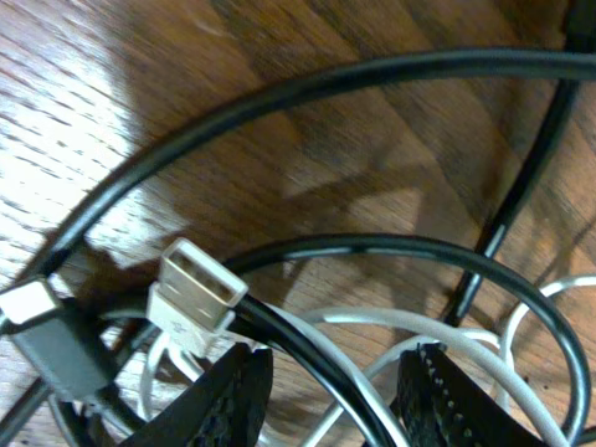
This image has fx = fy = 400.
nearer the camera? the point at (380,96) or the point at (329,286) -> point at (380,96)
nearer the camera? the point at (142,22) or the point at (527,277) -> point at (142,22)
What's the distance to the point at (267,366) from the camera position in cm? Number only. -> 9.5
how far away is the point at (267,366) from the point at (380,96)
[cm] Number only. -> 6.5
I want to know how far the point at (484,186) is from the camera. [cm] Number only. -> 9.3
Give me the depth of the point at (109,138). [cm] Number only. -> 7.7
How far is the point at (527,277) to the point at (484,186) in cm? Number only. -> 3.7
